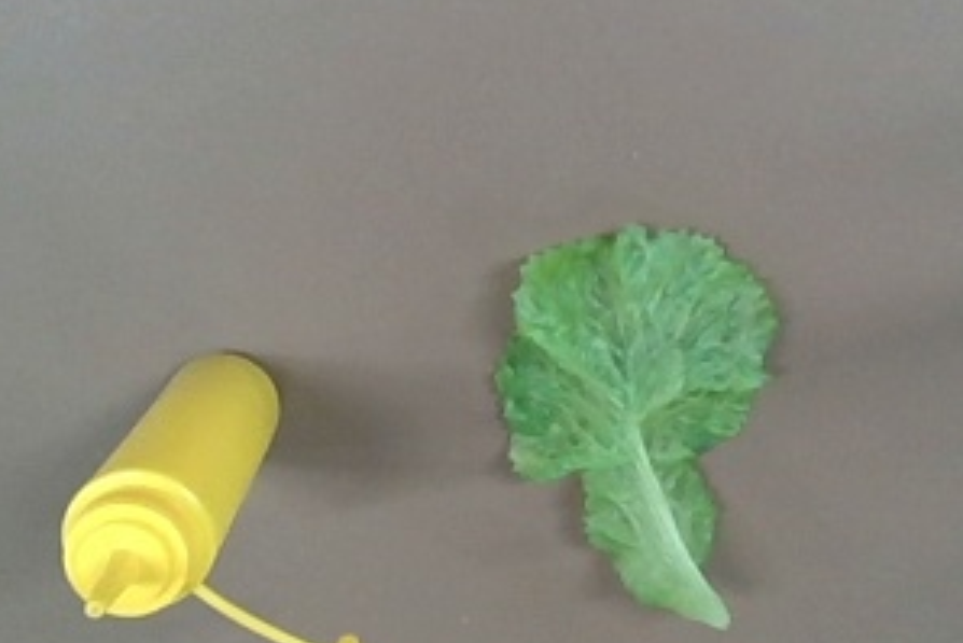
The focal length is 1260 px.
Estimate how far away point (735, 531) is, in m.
0.555
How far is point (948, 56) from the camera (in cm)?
51.0
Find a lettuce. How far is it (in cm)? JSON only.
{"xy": [631, 373], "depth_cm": 51.4}
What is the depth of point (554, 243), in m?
0.518
